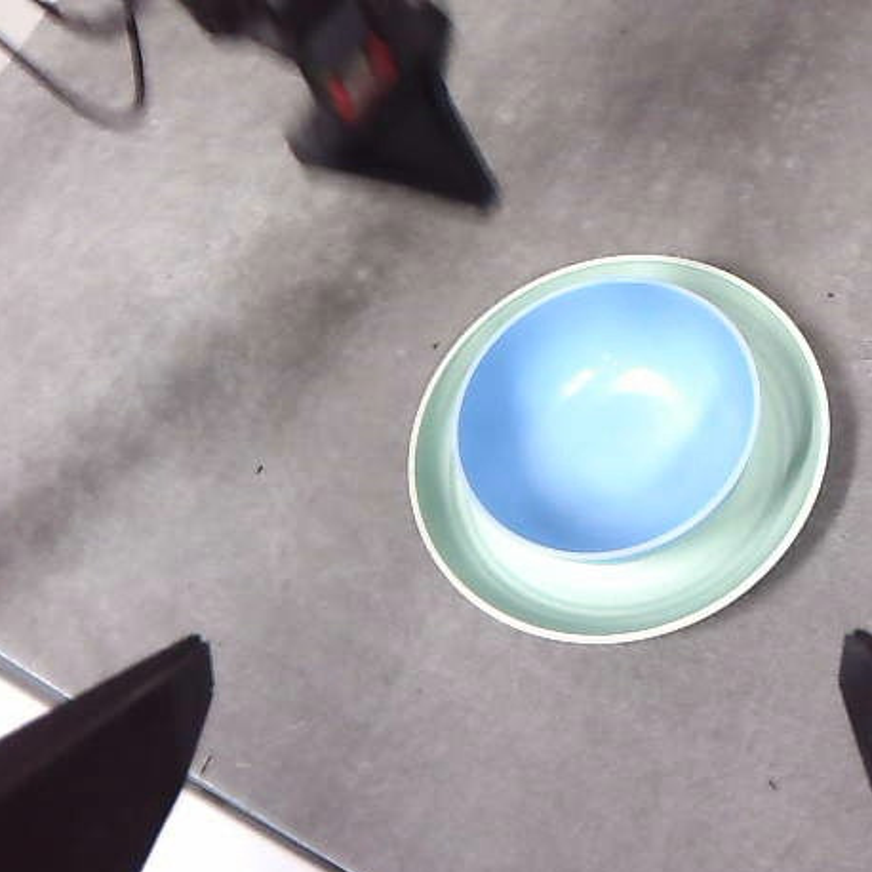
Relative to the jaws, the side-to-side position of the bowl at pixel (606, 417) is 4.1 centimeters to the right.
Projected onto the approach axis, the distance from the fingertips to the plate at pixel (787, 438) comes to 26.8 centimeters.
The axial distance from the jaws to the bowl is 30.6 centimeters.
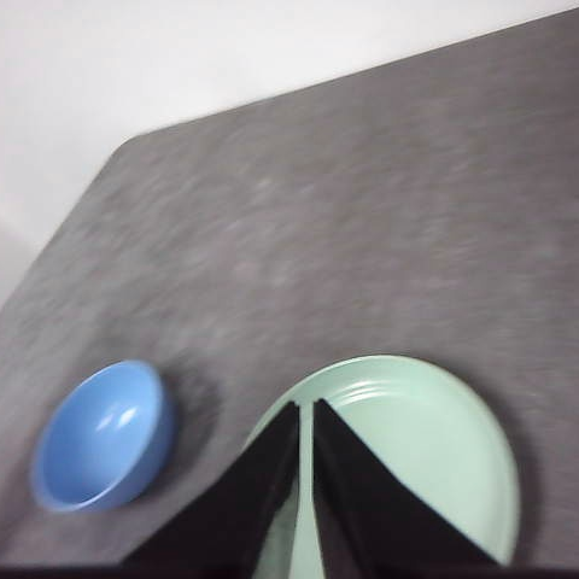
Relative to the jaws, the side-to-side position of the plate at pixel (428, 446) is 8.4 centimeters to the right.
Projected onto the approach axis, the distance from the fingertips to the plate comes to 20.2 centimeters.
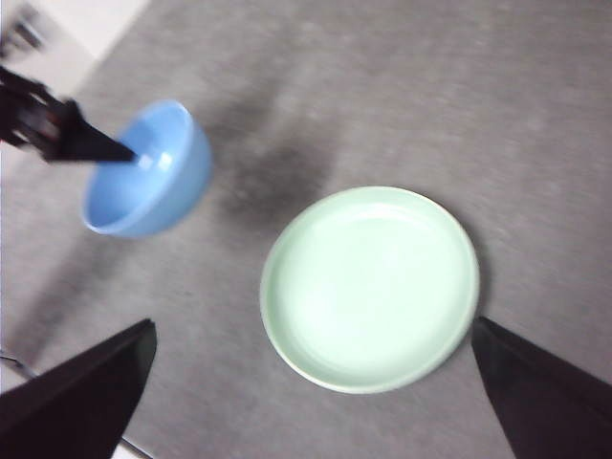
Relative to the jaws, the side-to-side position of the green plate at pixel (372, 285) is 5.6 centimeters to the right.
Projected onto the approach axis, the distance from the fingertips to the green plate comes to 25.9 centimeters.
